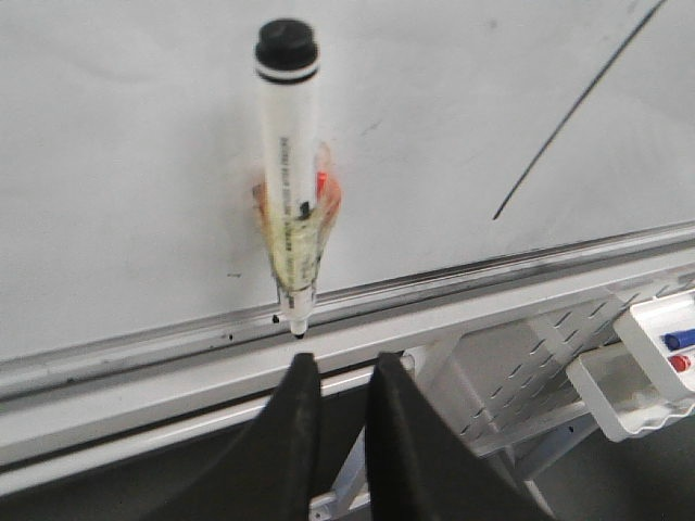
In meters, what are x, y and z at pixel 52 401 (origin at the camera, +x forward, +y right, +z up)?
(0.232, -0.127, -0.069)

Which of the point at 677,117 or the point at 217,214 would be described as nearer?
the point at 217,214

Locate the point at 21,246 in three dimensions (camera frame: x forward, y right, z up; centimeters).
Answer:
(15.6, -9.5, -0.2)

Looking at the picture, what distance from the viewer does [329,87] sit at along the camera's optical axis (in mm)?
154

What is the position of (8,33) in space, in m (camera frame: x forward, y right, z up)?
(0.112, -0.070, 0.043)

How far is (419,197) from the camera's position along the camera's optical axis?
215 millimetres

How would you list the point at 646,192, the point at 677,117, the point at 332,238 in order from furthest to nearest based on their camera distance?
the point at 646,192 → the point at 677,117 → the point at 332,238

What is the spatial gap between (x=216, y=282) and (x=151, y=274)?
2.6 cm

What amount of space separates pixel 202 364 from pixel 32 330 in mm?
87

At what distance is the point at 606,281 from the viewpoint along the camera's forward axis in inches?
15.14

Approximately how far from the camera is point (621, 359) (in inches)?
21.87

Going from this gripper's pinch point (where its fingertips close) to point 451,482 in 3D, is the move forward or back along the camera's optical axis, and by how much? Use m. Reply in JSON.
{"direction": "back", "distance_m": 0.047}

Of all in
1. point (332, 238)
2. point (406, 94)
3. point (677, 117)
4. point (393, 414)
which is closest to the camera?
point (393, 414)

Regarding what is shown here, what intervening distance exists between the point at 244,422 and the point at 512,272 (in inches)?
7.34

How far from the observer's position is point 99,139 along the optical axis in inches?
5.47

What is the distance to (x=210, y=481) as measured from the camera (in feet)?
0.221

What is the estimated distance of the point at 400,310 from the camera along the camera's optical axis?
0.309m

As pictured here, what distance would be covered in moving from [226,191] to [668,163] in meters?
0.233

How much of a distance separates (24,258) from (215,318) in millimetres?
81

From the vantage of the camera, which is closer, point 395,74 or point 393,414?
point 393,414

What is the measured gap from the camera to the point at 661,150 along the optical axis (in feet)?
0.867

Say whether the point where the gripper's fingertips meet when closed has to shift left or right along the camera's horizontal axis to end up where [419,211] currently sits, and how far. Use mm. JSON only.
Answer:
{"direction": "right", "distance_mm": 30}

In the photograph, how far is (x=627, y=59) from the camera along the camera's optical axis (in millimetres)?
197

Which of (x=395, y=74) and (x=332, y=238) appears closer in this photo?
(x=395, y=74)

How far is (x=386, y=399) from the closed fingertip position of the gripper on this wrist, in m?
0.026

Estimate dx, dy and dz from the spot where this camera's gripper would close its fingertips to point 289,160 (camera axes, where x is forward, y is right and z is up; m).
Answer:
(0.022, -0.015, 0.053)

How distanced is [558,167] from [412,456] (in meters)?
0.195
